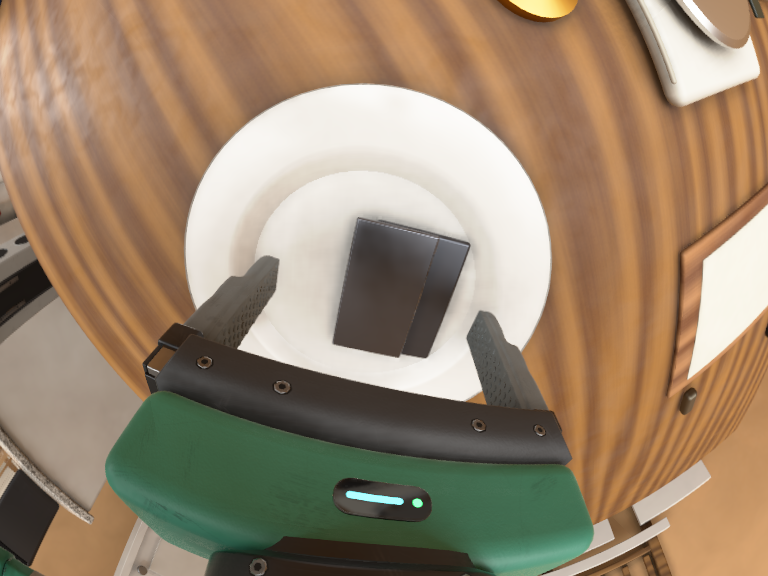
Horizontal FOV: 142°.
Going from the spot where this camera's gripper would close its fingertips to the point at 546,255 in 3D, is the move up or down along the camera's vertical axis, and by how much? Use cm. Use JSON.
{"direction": "up", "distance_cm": 2.6}

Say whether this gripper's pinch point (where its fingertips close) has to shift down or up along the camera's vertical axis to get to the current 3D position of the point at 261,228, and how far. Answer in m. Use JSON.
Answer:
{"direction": "up", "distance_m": 0.043}

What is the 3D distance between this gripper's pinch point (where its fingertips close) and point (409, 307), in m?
0.034

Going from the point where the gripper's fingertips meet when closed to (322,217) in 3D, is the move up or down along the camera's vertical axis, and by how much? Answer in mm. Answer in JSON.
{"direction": "up", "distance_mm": 48}

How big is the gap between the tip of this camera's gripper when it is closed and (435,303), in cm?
4.7

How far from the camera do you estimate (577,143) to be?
0.153 metres

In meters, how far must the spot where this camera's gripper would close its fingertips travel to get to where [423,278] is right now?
0.035

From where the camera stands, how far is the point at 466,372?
214mm

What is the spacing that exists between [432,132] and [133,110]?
0.207m

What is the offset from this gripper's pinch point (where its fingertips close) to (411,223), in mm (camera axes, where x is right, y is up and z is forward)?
(19, 44, 12)

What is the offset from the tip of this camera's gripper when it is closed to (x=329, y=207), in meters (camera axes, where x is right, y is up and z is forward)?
(-0.028, 0.053, 0.008)

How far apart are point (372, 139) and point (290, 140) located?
4.3 cm

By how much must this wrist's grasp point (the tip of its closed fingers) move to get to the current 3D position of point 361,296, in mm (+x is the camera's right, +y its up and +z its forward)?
(-10, 1, 24)

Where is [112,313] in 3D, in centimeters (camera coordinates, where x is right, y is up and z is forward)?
(-26.5, -2.5, 22.0)

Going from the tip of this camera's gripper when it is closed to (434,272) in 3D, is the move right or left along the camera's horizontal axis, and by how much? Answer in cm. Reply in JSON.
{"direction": "right", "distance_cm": 3.4}

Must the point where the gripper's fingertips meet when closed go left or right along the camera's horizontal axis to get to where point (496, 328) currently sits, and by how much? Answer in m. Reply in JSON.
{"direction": "right", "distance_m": 0.061}

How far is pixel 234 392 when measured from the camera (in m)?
0.062

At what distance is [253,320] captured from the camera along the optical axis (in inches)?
5.15

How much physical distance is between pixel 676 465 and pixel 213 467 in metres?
0.870

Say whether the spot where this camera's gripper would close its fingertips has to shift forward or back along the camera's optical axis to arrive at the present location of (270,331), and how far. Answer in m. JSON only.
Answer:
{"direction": "forward", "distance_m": 0.046}
